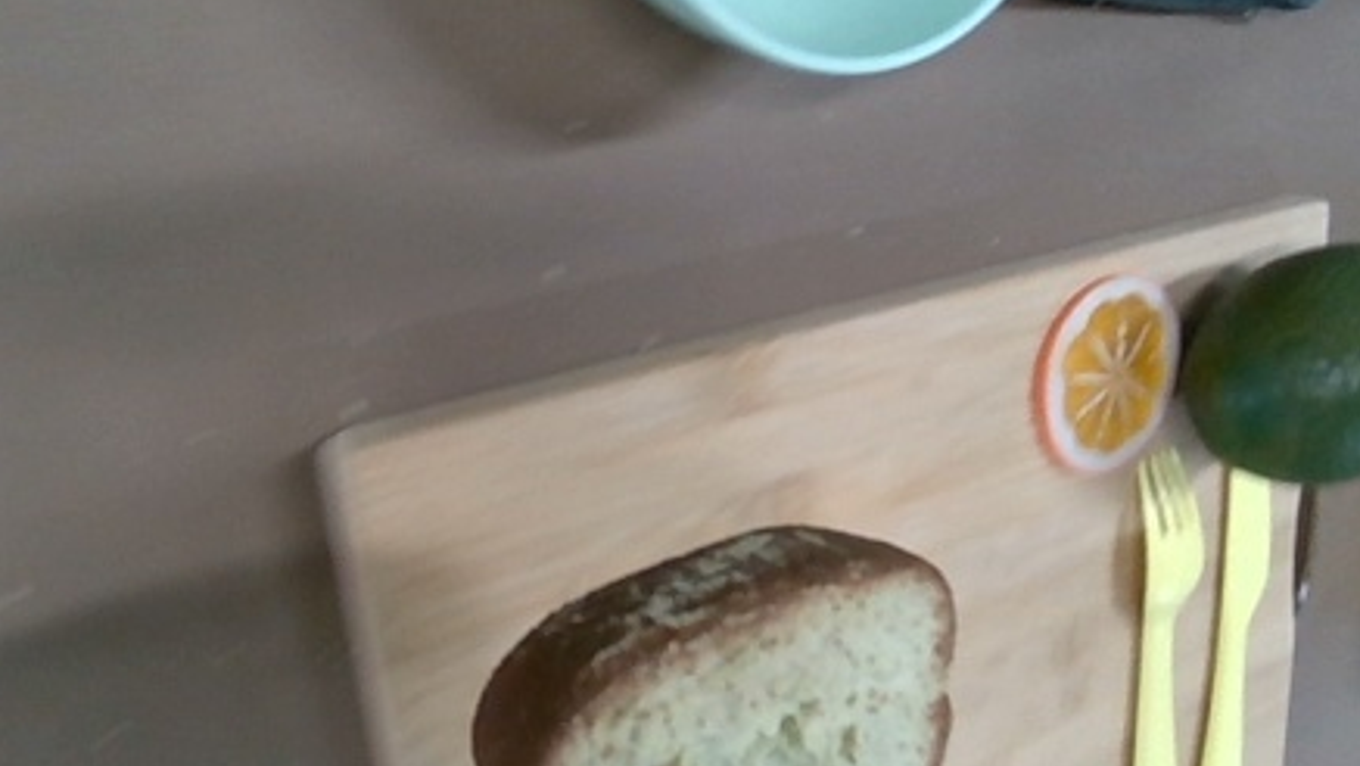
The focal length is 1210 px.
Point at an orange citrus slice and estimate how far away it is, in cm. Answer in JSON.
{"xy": [1106, 368], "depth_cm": 34.7}
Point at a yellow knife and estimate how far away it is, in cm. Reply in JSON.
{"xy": [1243, 518], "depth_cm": 39.9}
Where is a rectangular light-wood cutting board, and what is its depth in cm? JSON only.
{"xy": [879, 418], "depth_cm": 31.5}
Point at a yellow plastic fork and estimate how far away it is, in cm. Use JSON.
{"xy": [1174, 540], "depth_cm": 37.2}
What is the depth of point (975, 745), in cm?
36.3
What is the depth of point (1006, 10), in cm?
32.4
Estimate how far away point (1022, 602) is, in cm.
35.8
